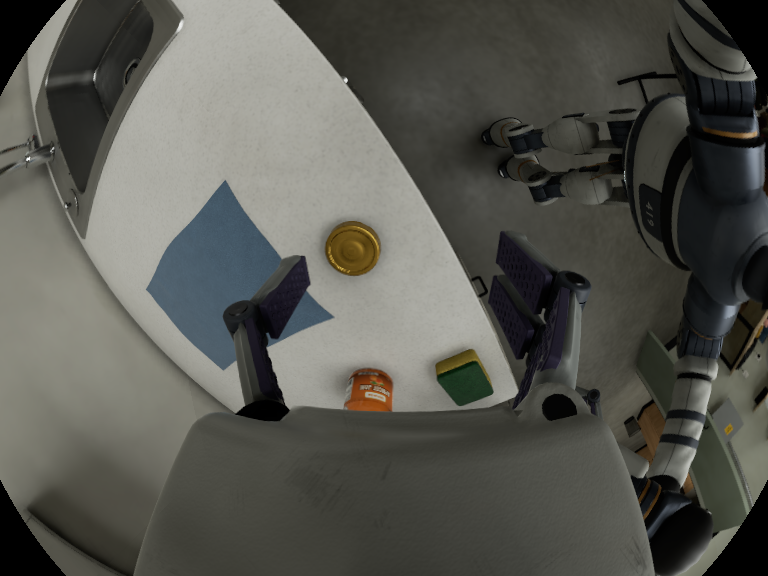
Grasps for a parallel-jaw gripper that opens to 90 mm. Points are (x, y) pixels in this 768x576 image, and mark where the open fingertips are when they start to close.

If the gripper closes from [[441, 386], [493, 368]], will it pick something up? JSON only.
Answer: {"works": true}

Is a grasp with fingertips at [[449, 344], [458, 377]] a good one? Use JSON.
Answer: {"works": false, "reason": "finger_hits_object"}

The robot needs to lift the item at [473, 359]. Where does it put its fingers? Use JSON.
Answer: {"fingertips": [[433, 375], [484, 355]]}

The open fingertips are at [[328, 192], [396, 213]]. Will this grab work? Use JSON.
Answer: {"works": false, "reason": "misses"}

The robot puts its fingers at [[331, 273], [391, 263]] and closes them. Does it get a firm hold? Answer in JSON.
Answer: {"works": false, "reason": "slips"}

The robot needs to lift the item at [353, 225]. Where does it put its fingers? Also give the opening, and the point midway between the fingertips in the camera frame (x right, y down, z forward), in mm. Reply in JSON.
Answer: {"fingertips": [[320, 233], [386, 260]], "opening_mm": 79, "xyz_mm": [-33, -44, 278]}

